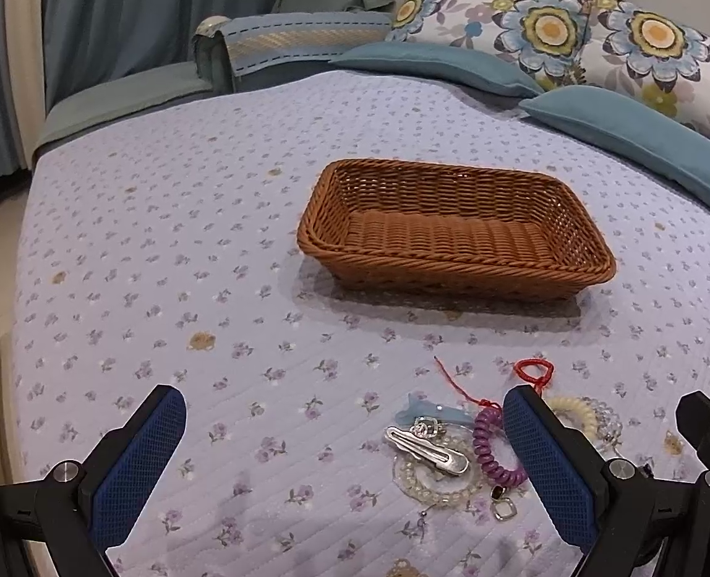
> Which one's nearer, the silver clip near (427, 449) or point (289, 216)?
the silver clip near (427, 449)
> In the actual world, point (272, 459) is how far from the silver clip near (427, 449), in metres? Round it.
0.10 metres
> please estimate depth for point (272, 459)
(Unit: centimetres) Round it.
22 centimetres
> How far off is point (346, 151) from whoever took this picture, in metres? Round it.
0.60 metres
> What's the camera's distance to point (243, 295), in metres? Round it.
0.33 metres
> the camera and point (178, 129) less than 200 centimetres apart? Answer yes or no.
yes
